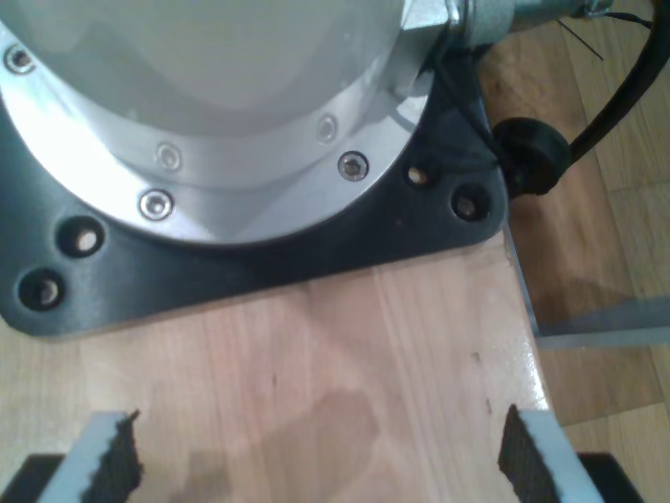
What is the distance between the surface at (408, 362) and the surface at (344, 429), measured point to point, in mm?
27 mm
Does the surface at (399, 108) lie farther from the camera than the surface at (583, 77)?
No
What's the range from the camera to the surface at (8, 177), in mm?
177 mm
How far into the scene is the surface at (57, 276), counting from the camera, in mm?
176 mm
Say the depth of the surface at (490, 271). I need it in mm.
193 mm
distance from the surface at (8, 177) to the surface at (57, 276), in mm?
30 mm
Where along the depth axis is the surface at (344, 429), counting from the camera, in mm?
183 mm
